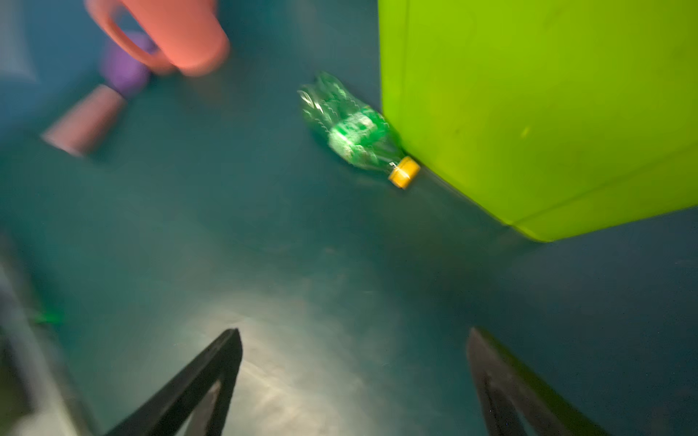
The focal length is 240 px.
The breadth of the green bottle at 354,129 is about 2.4 inches.
The depth of the green bottle at 354,129 is 10.3 inches.
Taking its longest dimension, the green bottle at 354,129 measures about 6.2 inches.
